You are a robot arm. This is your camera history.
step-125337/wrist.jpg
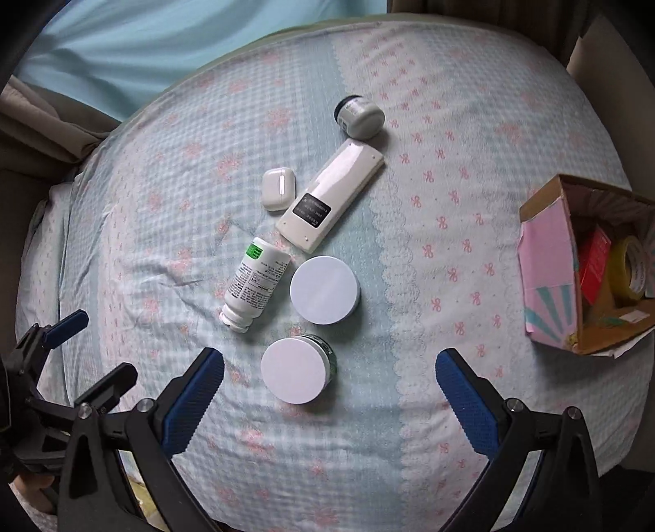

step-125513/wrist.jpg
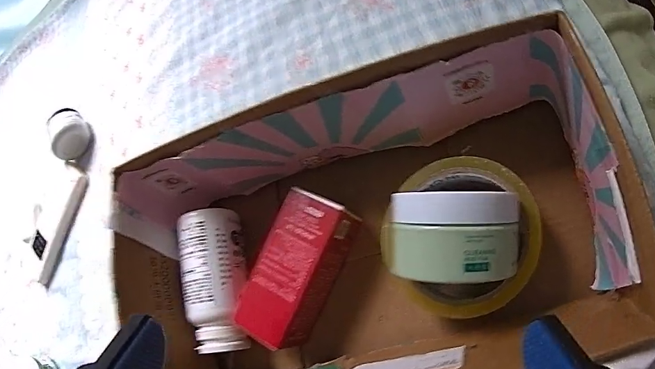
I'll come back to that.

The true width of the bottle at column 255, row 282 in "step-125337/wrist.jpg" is 4.8 cm.
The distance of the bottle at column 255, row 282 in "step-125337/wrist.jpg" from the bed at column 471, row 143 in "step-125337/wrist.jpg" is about 32.7 cm.
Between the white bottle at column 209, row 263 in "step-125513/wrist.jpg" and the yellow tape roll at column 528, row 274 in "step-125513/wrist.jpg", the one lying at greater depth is the white bottle.
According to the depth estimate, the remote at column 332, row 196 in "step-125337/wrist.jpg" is 27.8 cm from the camera.
